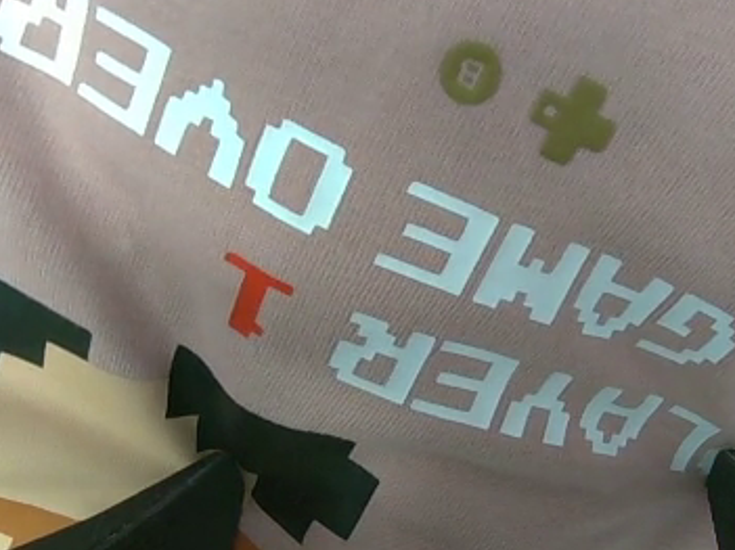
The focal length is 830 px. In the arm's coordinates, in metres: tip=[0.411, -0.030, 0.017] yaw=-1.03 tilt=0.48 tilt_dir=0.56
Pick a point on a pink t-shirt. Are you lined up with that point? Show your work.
Pink t-shirt: pixel (470, 191)
Going straight down, the gripper lands at: (474, 468)
Offset right in the image ~ 0.001 m
Offset up in the image ~ 0.054 m
Image right, in the arm's axes = (cos(yaw), sin(yaw)) = (cos(-1.03), sin(-1.03)) = (0.515, -0.857)
Image up, in the arm's axes = (-sin(yaw), cos(yaw)) = (0.857, 0.515)
Move = offset right * image right + offset up * image up = 0.001 * (0.515, -0.857) + 0.054 * (0.857, 0.515) = (0.047, 0.027) m
New position = tip + move = (0.411, -0.030) + (0.047, 0.027) = (0.458, -0.003) m
Distance to move = sqrt(0.047**2 + 0.027**2) = 0.054 m
Lined up (within 0.02 m)? 0.054 >= 0.02, so no
